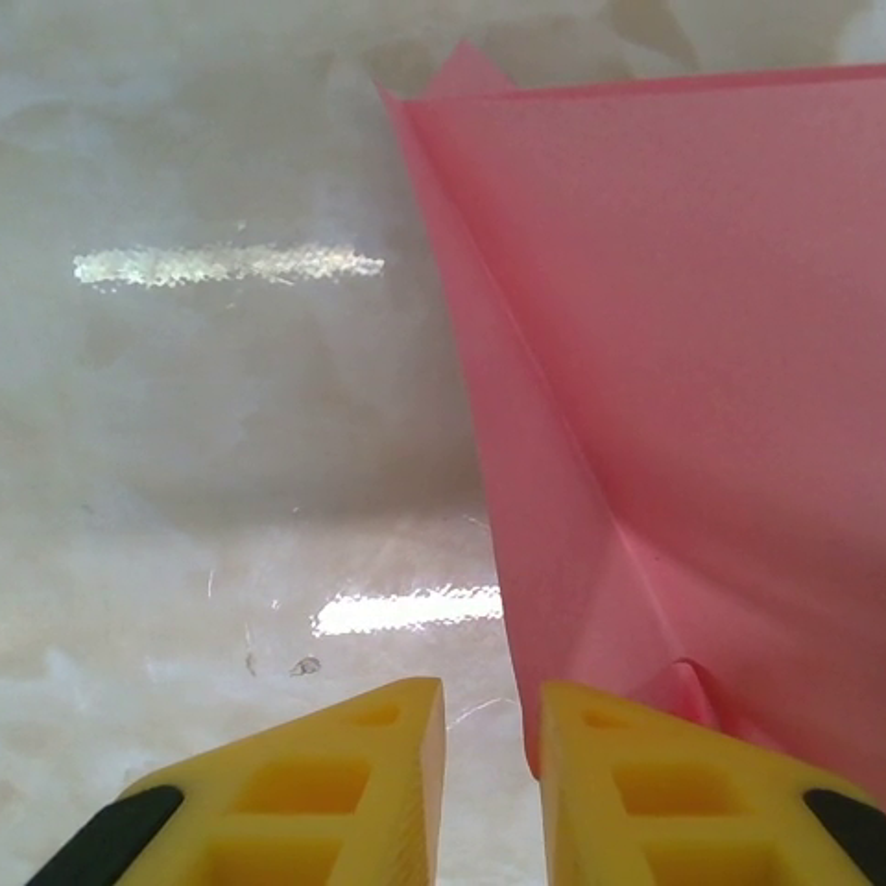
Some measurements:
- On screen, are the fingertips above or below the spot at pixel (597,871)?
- above
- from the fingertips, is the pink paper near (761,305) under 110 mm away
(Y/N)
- Y
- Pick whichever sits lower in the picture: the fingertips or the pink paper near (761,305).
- the fingertips
